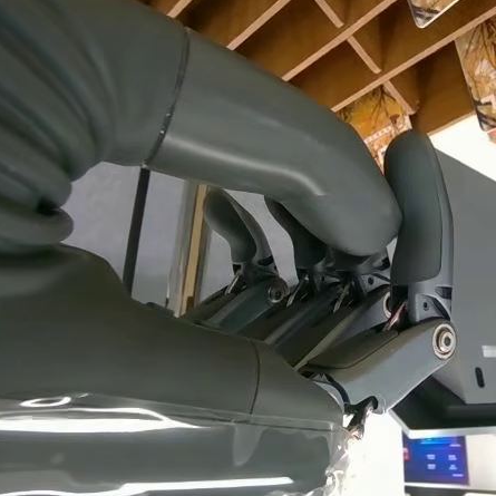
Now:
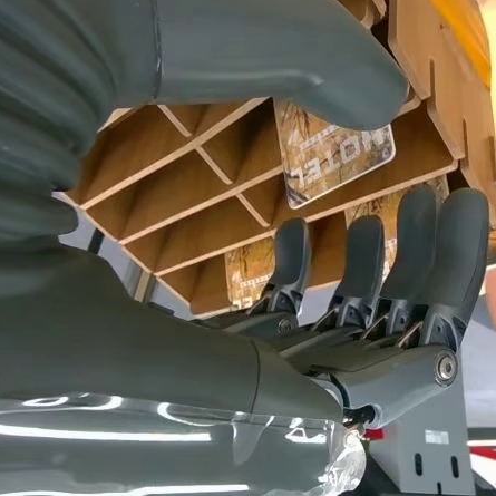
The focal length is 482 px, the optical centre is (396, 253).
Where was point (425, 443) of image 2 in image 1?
[483, 357]
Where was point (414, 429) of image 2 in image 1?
[471, 345]
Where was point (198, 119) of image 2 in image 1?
out of view
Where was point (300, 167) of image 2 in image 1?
out of view
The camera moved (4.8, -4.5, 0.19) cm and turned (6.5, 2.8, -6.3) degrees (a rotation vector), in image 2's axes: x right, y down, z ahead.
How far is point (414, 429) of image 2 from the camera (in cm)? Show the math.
Same point in image 1: (471, 345)
Lens distortion: small
Without the rotation = (471, 345) rotated by (-6.5, -2.8, 6.3) degrees = (435, 409)
Disparity in x = 435 - 414 = 21 px
Pixels from centre = 435 - 396 = 39 px
Depth = (focal length * move right - pixels from centre * move ahead) / disparity = (482 * 4.8 - 39 * 0.19) / 21 = (2313.6 - 7.41) / 21 = 2306.19 / 21 = 109.8 cm
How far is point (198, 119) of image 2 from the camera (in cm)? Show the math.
Same point in image 1: out of view, so can't triangulate
Depth by eye: about 19.6 cm
